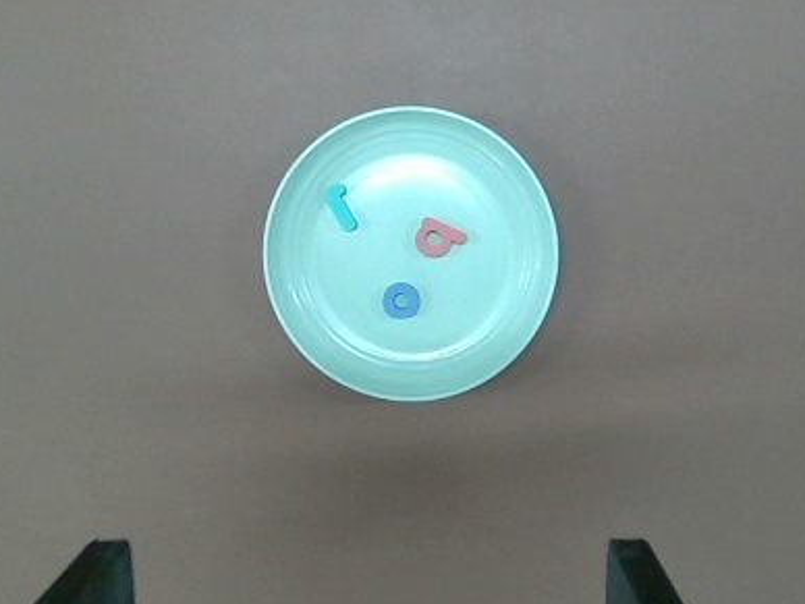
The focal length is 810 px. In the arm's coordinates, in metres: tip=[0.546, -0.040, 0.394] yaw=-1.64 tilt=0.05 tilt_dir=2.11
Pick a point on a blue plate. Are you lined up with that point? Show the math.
Blue plate: pixel (409, 229)
Going straight down, the gripper lands at: (433, 277)
Offset right in the picture ≈ -0.015 m
Offset up in the picture ≈ 0.033 m
Picture right, in the arm's axes = (cos(yaw), sin(yaw)) = (cos(-1.64), sin(-1.64)) = (-0.069, -0.998)
Picture up, in the arm's axes = (-sin(yaw), cos(yaw)) = (0.998, -0.069)
Move = offset right × picture right + offset up × picture up = -0.015 × (-0.069, -0.998) + 0.033 × (0.998, -0.069) = (0.034, 0.013) m
New position = tip + move = (0.546, -0.040) + (0.034, 0.013) = (0.580, -0.027) m
Distance to move = √(0.034² + 0.013²) = 0.036 m
Lined up (within 0.02 m)? 0.036 ≥ 0.02, so no
